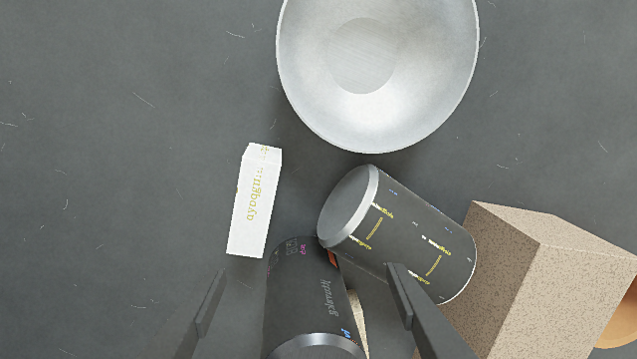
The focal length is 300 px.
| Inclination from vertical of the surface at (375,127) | 44° |
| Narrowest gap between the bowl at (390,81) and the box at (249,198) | 0.031 m |
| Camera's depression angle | 71° |
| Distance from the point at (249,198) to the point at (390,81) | 0.145 m |
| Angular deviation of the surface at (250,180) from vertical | 90° |
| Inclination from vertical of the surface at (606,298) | 90° |
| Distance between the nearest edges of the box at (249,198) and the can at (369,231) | 0.040 m |
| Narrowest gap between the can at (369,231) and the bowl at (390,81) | 0.013 m |
